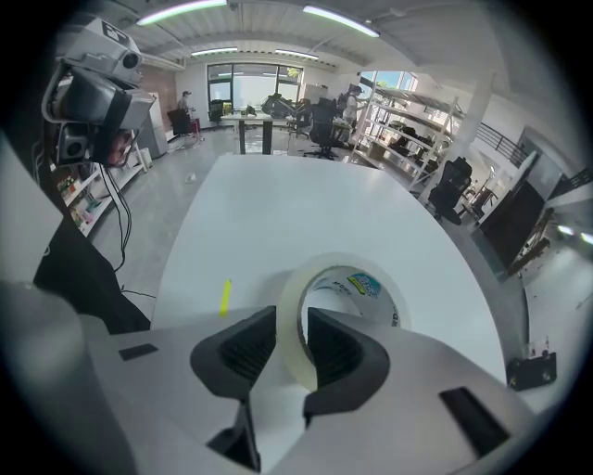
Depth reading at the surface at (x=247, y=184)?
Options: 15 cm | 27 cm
27 cm
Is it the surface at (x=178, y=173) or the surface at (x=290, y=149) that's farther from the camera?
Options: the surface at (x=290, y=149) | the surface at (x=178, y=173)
the surface at (x=290, y=149)
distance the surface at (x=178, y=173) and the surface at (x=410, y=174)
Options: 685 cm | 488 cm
488 cm
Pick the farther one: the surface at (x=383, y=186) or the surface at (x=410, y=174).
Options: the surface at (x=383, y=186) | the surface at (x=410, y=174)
the surface at (x=410, y=174)
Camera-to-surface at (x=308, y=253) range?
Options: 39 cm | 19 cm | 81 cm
19 cm
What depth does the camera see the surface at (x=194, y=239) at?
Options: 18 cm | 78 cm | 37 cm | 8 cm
18 cm
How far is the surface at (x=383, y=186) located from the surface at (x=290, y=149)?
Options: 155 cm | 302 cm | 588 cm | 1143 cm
302 cm
